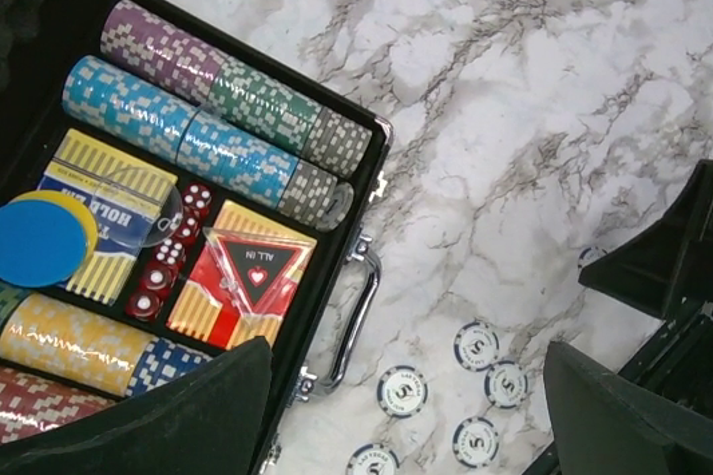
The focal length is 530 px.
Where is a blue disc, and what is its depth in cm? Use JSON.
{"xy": [40, 236], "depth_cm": 29.4}
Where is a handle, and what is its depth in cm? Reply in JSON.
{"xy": [311, 386], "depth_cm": 35.3}
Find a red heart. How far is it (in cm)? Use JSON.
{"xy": [257, 274], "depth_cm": 33.8}
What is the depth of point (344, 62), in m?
0.42
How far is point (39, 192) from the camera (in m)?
0.30
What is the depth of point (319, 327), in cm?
38.8
